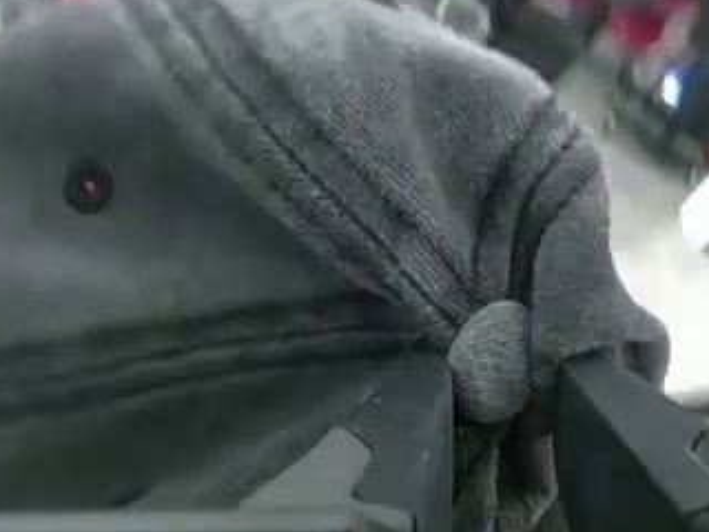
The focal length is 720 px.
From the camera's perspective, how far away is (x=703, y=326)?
305.7 centimetres

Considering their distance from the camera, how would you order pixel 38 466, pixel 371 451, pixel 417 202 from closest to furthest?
pixel 371 451, pixel 417 202, pixel 38 466

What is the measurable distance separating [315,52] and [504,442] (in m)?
0.060

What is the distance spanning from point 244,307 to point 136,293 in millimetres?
19

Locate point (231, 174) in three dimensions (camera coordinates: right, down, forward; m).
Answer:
(-0.017, -0.013, 0.106)

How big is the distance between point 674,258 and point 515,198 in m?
3.623

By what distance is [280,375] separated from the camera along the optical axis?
4.46 inches

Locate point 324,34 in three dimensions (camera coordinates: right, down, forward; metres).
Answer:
(-0.004, -0.032, 0.101)

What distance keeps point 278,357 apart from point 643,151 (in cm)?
436.5

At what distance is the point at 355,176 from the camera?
10.0 cm

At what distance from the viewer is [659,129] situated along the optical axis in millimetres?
4215

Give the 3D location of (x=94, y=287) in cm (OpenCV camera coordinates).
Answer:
(-4.1, 0.3, 11.9)

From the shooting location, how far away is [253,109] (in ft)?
0.330

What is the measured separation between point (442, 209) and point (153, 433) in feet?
0.195

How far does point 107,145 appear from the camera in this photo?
0.111 metres

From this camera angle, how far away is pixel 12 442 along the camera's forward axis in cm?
12.4

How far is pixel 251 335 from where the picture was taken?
0.112 metres

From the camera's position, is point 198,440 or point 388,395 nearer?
point 388,395

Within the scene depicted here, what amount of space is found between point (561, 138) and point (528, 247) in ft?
0.053

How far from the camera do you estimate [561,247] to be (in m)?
0.098

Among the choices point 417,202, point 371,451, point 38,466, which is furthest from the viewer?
point 38,466

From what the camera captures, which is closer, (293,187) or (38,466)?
(293,187)
